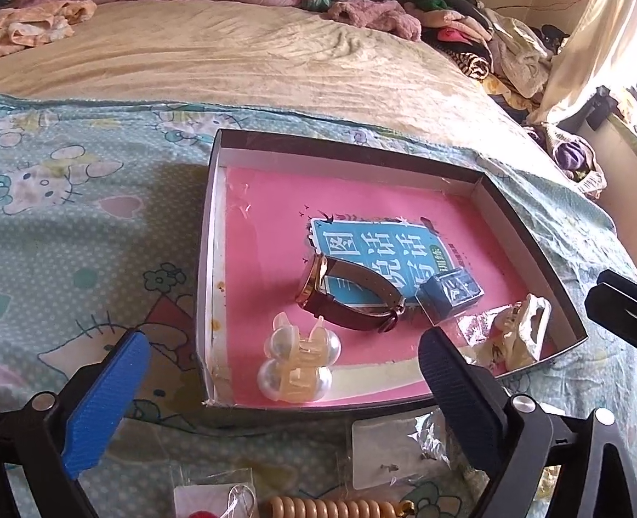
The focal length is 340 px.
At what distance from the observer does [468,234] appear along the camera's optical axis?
323mm

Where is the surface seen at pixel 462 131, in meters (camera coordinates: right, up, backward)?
(0.277, 0.231, -0.562)

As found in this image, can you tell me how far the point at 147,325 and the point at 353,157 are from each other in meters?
0.232

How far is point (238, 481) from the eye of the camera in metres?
0.135

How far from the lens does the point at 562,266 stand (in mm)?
337

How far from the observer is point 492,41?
4.282ft

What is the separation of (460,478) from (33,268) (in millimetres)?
310

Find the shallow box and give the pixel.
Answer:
(222, 148)

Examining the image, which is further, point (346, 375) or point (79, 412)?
point (346, 375)

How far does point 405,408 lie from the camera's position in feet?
0.533

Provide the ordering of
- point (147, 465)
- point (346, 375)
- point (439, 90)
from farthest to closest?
1. point (439, 90)
2. point (346, 375)
3. point (147, 465)

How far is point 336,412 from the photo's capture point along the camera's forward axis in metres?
0.142

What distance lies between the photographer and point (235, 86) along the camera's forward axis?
0.418 metres

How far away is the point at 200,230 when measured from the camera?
0.227 metres

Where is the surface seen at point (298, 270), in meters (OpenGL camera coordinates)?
(-0.014, -0.008, -0.231)

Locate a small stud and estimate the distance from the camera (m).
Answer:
(391,467), 0.151 m

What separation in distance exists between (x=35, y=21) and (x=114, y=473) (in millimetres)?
970

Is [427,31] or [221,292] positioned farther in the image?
[427,31]

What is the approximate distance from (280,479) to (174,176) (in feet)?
0.766
